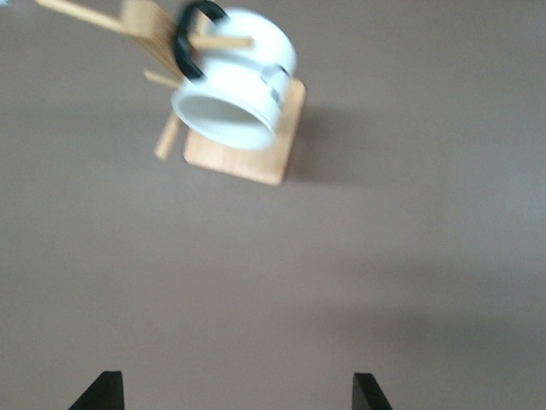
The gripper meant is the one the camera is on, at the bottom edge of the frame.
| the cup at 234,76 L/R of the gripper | left |
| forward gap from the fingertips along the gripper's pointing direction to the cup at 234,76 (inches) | 6.5 |
